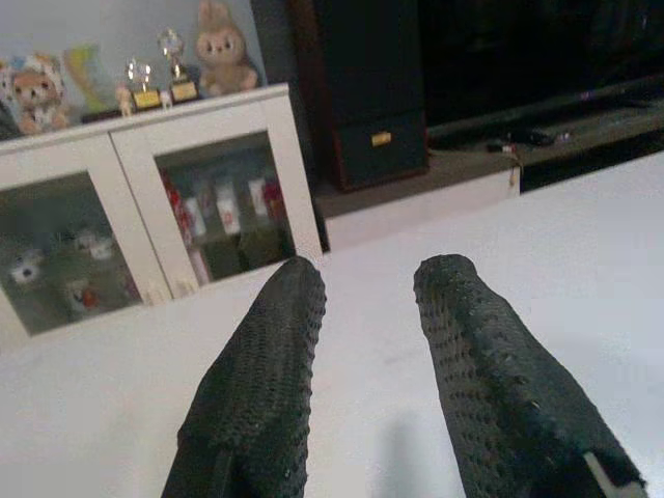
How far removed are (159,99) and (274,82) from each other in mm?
288

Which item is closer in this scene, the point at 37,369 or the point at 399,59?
the point at 37,369

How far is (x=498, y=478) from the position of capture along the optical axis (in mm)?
62

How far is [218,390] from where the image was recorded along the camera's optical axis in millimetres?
62

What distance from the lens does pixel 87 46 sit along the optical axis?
943 millimetres

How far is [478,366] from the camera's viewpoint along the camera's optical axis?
0.214 ft

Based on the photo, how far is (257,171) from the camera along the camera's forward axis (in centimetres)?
90.8

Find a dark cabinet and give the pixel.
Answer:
[359,92]

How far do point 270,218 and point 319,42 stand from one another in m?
0.382

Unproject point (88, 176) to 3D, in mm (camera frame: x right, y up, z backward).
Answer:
(-465, 136, -793)

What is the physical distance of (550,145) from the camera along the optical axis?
104.3 cm

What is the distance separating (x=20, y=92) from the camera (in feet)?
2.872

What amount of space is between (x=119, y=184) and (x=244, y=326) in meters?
0.847

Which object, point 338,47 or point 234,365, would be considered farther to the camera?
point 338,47

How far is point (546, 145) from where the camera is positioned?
1.046m

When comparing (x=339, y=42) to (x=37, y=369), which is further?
(x=339, y=42)

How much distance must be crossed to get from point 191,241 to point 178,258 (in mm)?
49

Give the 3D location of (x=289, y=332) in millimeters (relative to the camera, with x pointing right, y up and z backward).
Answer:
(-8, -14, -70)
